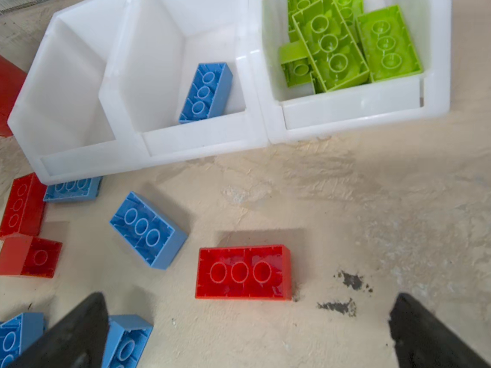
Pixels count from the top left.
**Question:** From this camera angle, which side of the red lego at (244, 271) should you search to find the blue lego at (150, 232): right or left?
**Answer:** left

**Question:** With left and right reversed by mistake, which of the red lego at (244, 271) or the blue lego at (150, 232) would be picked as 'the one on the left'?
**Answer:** the red lego

